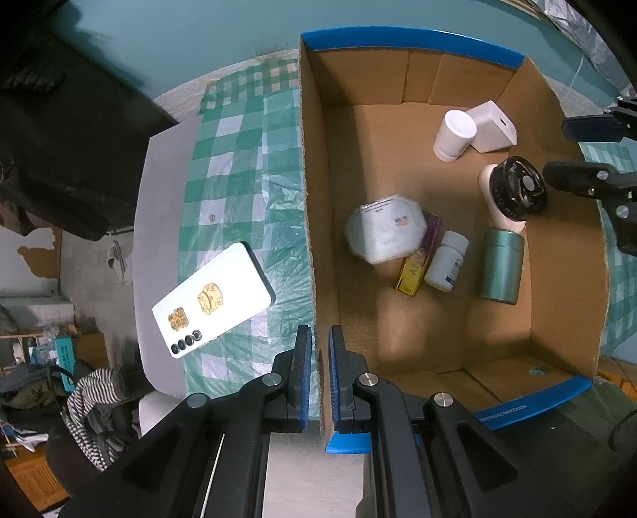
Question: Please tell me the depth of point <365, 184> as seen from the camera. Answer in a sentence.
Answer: I'd say 0.224 meters.

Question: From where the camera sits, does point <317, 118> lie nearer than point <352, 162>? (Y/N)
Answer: Y.

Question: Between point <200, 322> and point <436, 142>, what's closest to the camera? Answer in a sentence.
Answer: Point <436, 142> is closer.

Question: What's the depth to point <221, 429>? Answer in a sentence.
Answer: Its depth is about 0.064 meters.

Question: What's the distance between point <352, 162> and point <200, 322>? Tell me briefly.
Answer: approx 0.234 meters

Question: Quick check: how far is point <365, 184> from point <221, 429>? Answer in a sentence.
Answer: I'd say 0.223 meters.

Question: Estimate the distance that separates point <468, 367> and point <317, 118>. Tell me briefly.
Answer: Roughly 0.275 meters.

